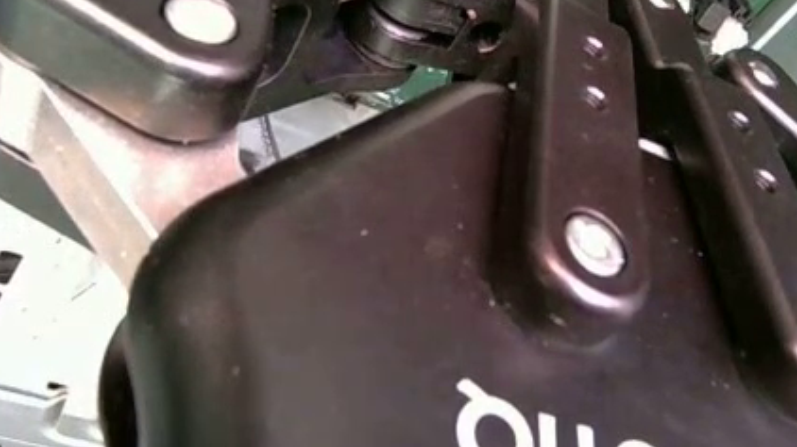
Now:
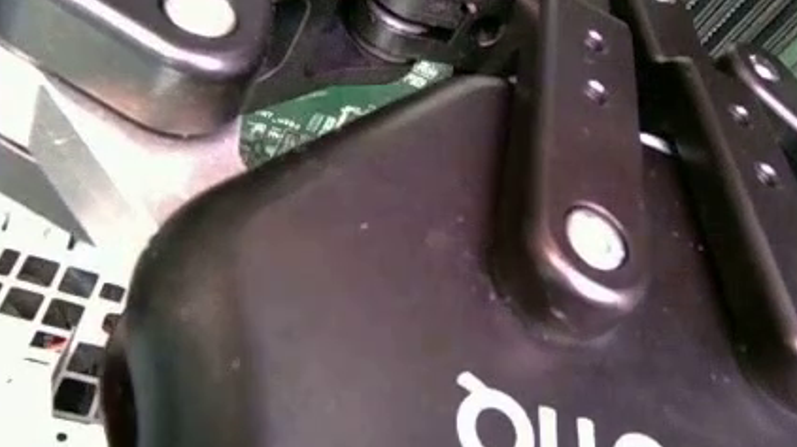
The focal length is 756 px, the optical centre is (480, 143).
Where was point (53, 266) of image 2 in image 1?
hidden
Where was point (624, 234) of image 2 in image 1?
on the gripper
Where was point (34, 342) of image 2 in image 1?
hidden
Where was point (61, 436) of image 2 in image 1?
hidden
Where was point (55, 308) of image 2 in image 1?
hidden
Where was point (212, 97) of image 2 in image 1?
on the gripper
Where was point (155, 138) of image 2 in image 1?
moved
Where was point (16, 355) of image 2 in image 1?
hidden
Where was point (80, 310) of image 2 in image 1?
hidden
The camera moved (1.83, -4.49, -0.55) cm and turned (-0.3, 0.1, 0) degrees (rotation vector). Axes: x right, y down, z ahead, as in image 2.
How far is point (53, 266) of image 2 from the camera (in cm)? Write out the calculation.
Match in image 1: hidden, so can't triangulate
Estimated depth ≈ 26.0 cm
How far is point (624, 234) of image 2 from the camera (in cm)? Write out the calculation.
Match in image 1: it moves with the camera, so can't triangulate
Estimated depth ≈ 6.6 cm
